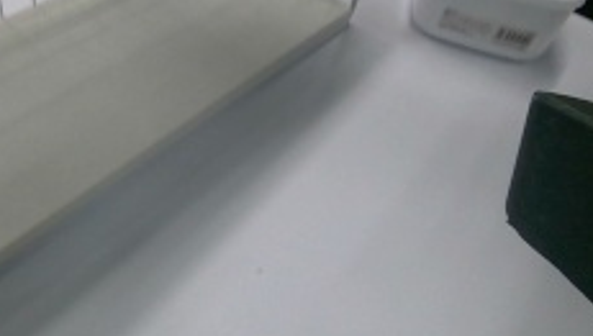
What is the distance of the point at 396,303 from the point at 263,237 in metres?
0.074

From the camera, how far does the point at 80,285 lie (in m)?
0.260

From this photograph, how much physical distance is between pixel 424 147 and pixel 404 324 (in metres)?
0.130

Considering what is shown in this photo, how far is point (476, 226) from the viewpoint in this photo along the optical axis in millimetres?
344

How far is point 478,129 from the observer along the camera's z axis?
402mm

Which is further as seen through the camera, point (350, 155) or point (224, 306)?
point (350, 155)

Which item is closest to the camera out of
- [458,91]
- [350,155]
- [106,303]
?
[106,303]

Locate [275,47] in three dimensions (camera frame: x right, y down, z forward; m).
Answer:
(-0.015, -0.085, 0.388)

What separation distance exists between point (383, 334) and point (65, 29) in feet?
0.888

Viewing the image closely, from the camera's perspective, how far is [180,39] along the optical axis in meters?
0.372

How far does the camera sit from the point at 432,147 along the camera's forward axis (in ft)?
1.249

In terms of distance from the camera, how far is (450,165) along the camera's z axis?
374 millimetres

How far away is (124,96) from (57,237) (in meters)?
0.098

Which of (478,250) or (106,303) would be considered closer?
(106,303)

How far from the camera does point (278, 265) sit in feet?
0.967

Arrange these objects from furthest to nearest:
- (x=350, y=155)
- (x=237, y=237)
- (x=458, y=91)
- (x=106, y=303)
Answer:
(x=458, y=91) → (x=350, y=155) → (x=237, y=237) → (x=106, y=303)

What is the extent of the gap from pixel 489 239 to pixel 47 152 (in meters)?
0.252

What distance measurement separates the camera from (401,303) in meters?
0.299

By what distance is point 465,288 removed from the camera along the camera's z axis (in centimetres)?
31.5

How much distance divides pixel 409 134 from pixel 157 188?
17.3 centimetres

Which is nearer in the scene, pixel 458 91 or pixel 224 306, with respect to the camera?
pixel 224 306

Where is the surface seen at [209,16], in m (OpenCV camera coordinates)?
(-0.064, -0.110, 0.396)

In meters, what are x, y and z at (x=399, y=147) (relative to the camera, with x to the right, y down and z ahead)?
(0.064, -0.014, 0.373)
